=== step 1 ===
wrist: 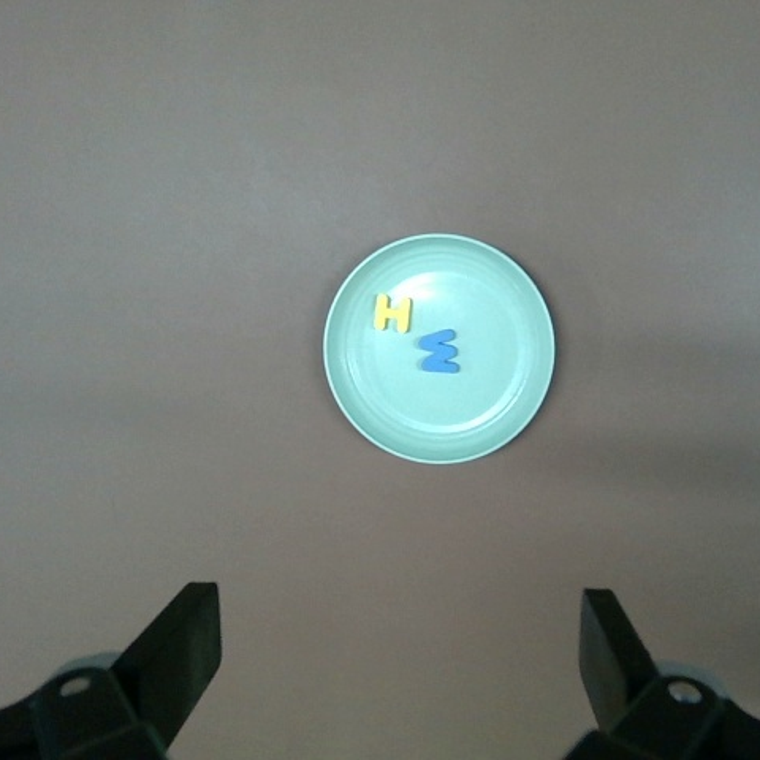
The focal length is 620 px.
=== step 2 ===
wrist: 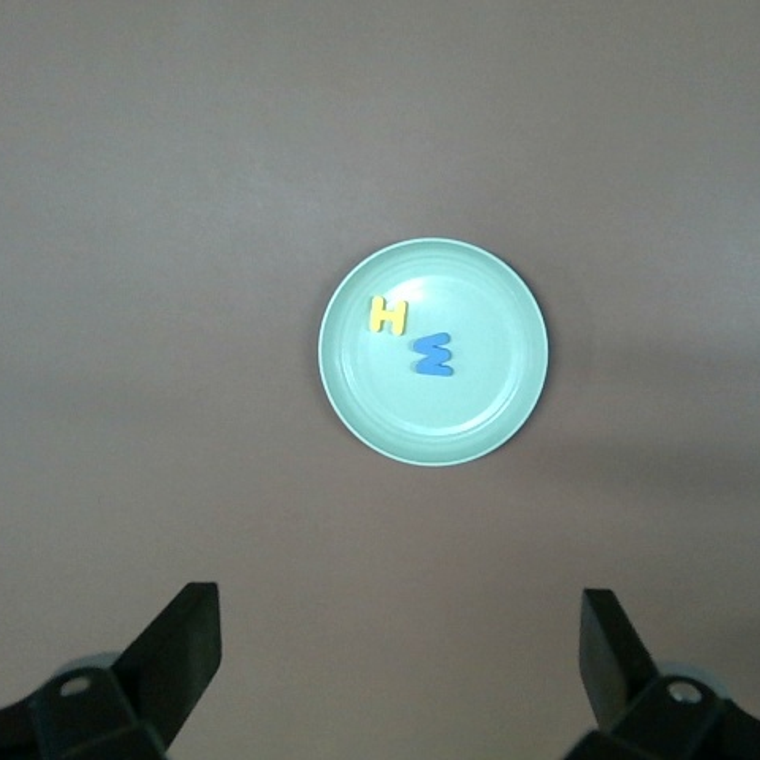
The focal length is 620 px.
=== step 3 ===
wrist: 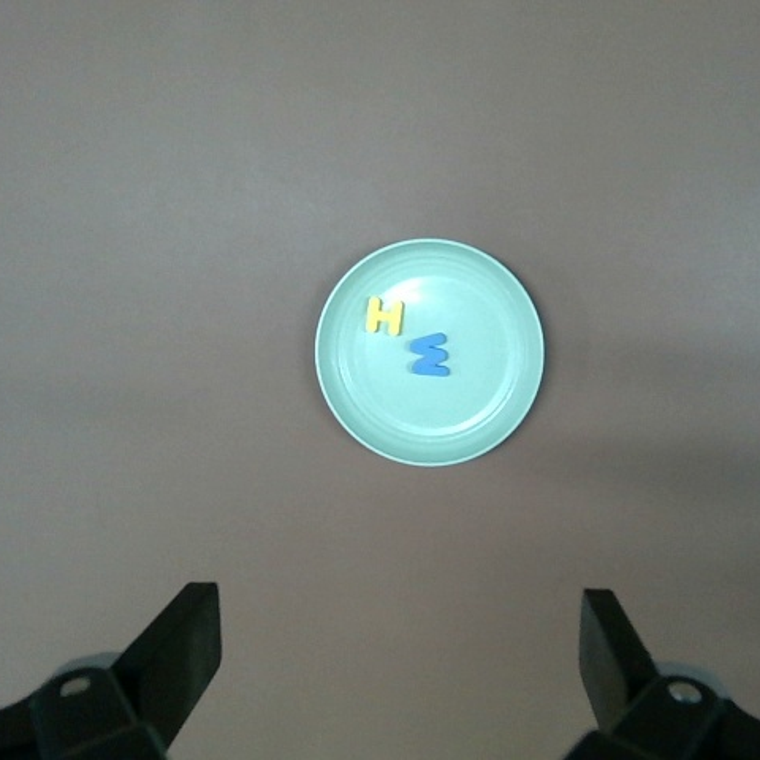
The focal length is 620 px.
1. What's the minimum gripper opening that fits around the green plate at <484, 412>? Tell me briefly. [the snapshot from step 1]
I'd say 20.1 centimetres.
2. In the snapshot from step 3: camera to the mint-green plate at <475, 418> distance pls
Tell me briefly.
Estimated at 56.0 centimetres.
